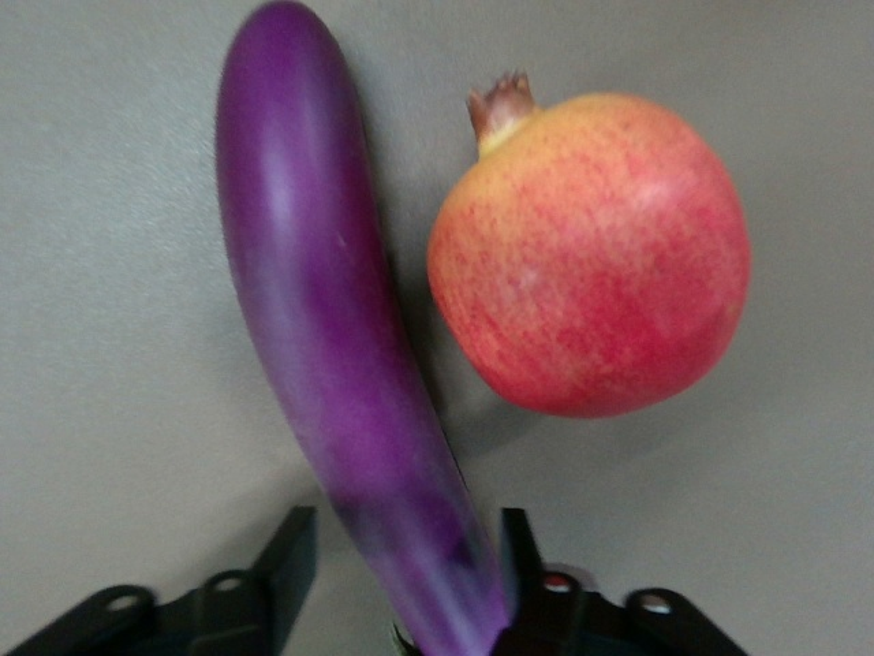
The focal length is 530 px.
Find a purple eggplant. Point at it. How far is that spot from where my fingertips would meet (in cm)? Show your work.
Where the fingertips would meet: at (408, 534), depth ≈ 16.4 cm
Purple eggplant: at (295, 192), depth ≈ 12.6 cm
Ahead = object depth − fingertip depth = 12.6 − 16.4 = -3.8 cm
Right of the fingertips ≈ -2.4 cm
Down from the fingertips ≈ -9.6 cm
Straight-line distance = √(ahead² + right² + down²) = √((-3.8)² + (-2.4)² + (-9.6)²) = 10.6 cm
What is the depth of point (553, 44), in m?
0.158
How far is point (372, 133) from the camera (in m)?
0.154
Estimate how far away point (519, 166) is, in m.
0.111
